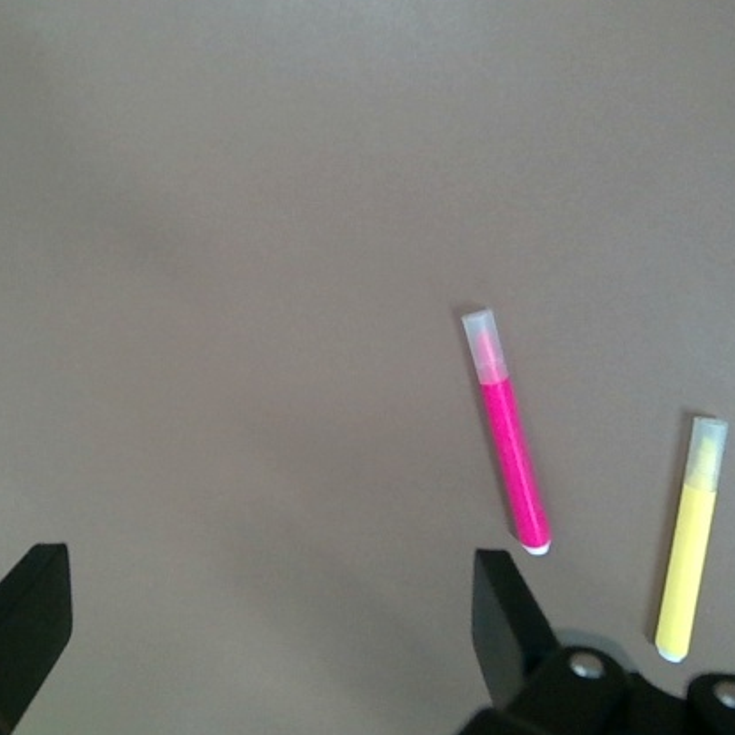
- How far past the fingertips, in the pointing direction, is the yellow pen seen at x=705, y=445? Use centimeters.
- 17.7 cm
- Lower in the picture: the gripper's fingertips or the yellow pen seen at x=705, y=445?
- the gripper's fingertips
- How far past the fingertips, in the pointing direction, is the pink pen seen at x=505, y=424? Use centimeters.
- 18.6 cm
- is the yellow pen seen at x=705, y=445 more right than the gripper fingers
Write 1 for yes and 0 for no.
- 1
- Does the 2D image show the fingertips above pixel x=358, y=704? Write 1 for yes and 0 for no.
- 1
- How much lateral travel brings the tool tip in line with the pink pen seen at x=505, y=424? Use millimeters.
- right: 106 mm
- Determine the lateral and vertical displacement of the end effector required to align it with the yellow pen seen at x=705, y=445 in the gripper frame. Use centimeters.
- right: 20.6 cm / down: 2.7 cm
